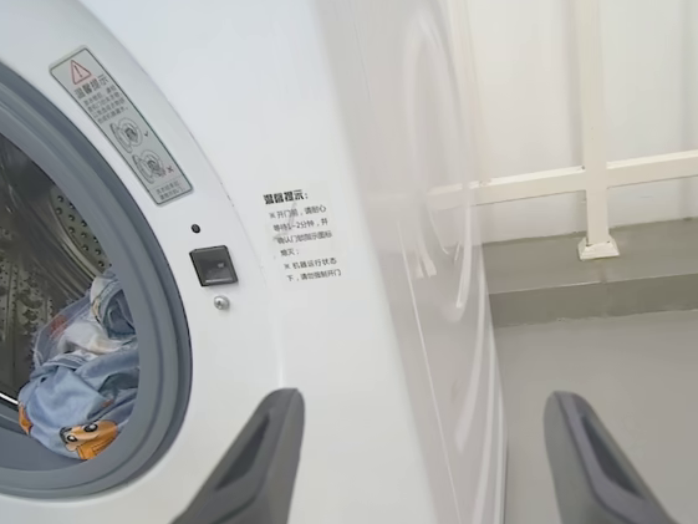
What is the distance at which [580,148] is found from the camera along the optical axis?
3.112 feet

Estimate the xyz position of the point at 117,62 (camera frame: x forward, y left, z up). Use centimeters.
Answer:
(29.9, 10.6, 9.2)

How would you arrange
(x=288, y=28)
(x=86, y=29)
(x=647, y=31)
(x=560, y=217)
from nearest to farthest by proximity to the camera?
(x=288, y=28), (x=86, y=29), (x=647, y=31), (x=560, y=217)

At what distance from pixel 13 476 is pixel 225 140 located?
1.102ft

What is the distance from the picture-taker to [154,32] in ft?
0.886

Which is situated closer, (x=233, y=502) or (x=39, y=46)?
(x=233, y=502)

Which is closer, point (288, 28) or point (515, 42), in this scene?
point (288, 28)

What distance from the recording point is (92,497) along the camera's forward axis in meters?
0.449

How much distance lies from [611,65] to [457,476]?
0.730m

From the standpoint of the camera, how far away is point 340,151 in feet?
0.881

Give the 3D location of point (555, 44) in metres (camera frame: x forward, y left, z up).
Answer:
(0.895, -0.305, 0.321)

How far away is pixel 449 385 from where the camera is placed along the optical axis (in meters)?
0.415

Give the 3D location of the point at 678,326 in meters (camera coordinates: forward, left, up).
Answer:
(0.882, -0.503, -0.097)

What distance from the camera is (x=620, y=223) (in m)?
1.050

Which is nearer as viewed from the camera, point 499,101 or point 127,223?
point 127,223

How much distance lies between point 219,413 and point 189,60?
20.9 centimetres

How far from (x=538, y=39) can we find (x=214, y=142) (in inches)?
29.69

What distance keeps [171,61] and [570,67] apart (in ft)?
2.550

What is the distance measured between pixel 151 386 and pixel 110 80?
0.586 ft

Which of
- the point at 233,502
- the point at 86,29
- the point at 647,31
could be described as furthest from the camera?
the point at 647,31

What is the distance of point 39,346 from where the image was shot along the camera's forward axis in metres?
0.529

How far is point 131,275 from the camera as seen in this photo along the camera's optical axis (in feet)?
1.147

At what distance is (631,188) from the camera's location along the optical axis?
3.313ft
